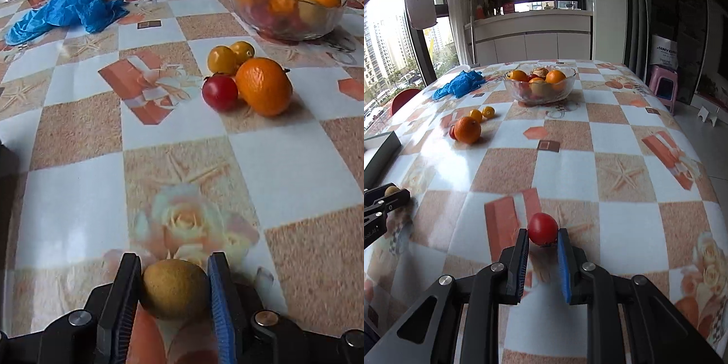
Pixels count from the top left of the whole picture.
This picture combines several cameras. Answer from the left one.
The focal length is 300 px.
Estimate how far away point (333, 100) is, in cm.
18.9
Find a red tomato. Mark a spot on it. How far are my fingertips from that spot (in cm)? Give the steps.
Where the fingertips would meet: at (173, 262), depth ≈ 13.1 cm
Red tomato: at (220, 92), depth ≈ 17.7 cm
Ahead = object depth - fingertip depth = 17.7 - 13.1 = 4.6 cm
Right of the fingertips ≈ 2.9 cm
Down from the fingertips ≈ -9.2 cm
Total distance = √(ahead² + right² + down²) = √(4.6² + 2.9² + (-9.2)²) = 10.7 cm
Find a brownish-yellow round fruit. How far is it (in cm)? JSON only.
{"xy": [174, 288], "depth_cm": 9.9}
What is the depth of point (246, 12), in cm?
23.5
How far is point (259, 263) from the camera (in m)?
0.127
